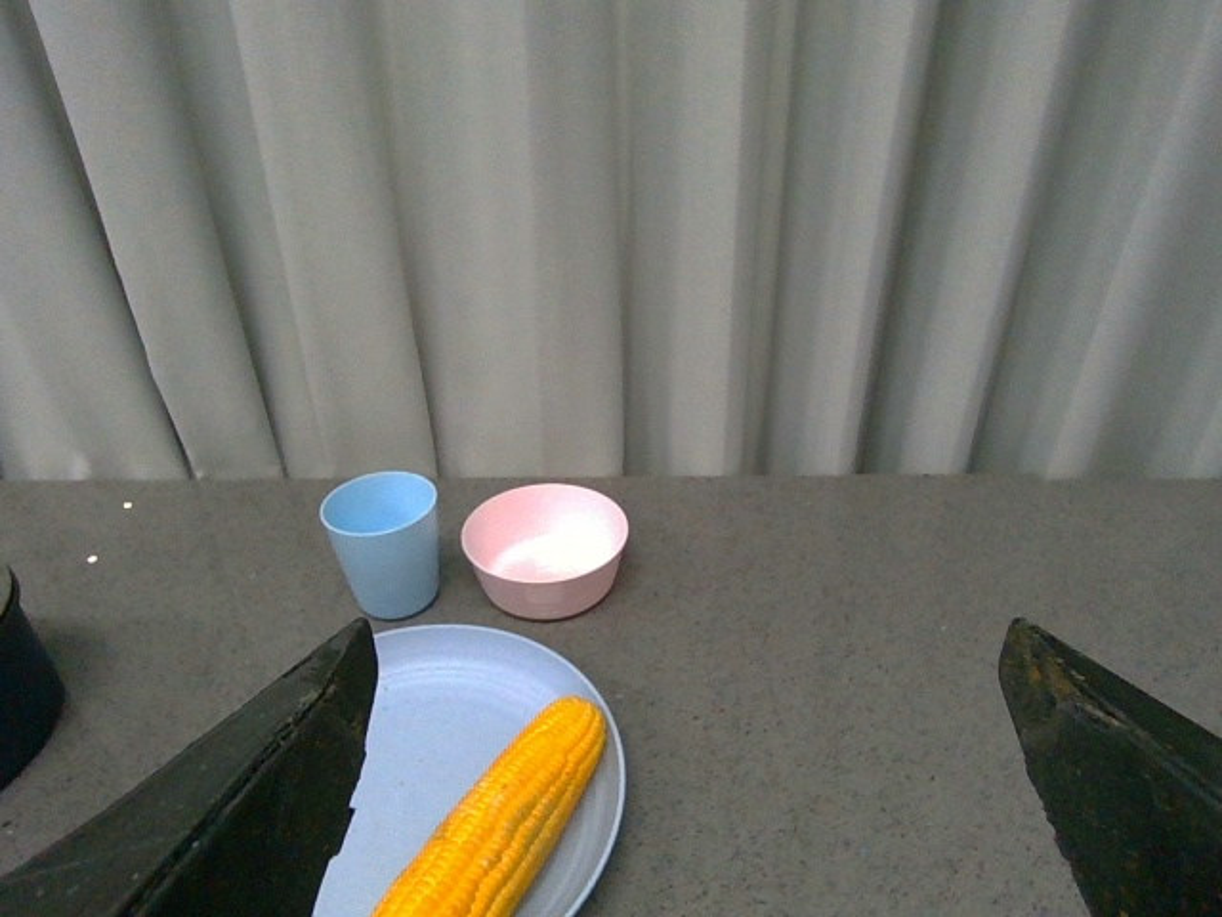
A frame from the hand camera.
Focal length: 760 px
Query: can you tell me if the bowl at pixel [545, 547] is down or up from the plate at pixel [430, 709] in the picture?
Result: up
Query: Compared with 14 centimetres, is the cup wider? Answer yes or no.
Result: no
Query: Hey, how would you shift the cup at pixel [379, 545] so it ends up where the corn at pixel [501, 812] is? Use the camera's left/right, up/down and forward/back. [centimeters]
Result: right by 10.2 centimetres; down by 10.8 centimetres; back by 15.2 centimetres
